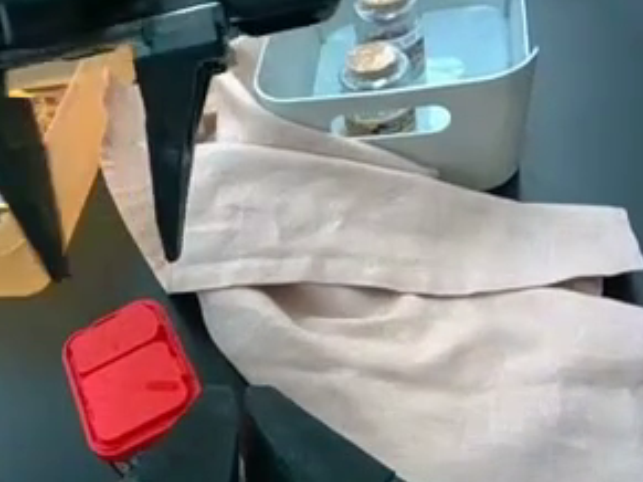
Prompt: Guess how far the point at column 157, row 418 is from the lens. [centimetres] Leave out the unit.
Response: 25

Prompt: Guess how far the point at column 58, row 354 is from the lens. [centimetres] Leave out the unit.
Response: 39

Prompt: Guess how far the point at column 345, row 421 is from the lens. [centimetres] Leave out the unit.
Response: 31

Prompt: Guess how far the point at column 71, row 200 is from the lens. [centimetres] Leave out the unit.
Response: 46

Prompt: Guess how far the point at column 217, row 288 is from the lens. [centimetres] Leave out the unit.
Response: 36

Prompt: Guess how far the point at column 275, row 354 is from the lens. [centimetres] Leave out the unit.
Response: 34

